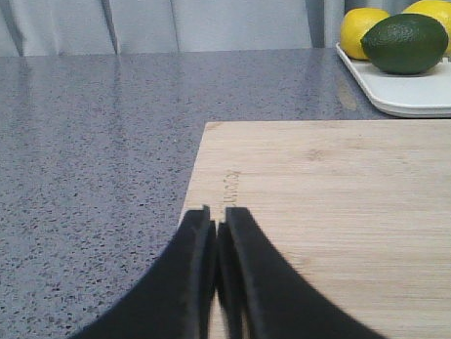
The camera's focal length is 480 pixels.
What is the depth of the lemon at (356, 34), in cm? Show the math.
Actual span: about 5.9 cm
Edge pixels: (347, 53), (370, 8)
Apparent span = sqrt((370 - 347)^2 + (53 - 8)^2) = 51 px
Depth = focal length * actual span / apparent span = 480 * 5.9 / 51 = 55.5 cm
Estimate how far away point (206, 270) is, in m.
0.10
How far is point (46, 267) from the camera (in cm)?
25.0
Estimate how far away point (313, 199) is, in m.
0.27
